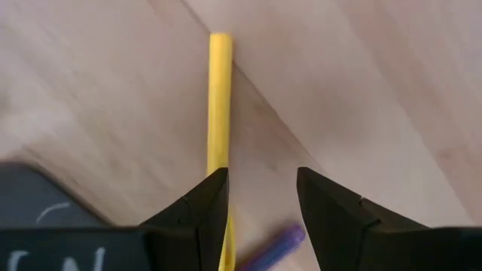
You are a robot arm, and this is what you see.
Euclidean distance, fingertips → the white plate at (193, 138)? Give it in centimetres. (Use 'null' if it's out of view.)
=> null
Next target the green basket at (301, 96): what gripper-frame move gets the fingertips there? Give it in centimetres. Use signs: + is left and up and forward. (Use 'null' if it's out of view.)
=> null
